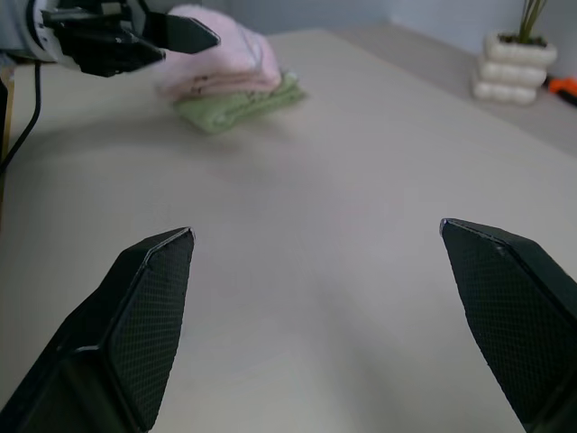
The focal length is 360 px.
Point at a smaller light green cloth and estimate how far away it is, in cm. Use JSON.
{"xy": [241, 104], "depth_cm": 44.3}
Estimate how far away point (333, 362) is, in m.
0.22
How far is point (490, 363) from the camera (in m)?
0.08
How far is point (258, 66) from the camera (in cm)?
43.3
